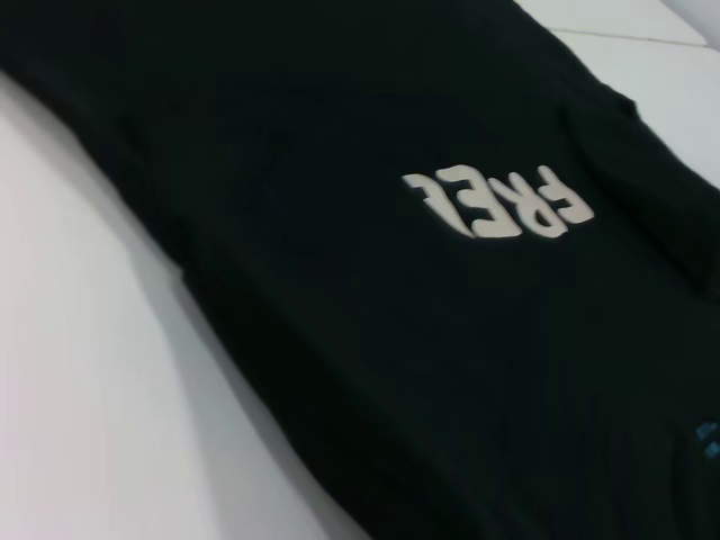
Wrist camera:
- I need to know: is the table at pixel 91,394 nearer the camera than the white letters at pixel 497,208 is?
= yes
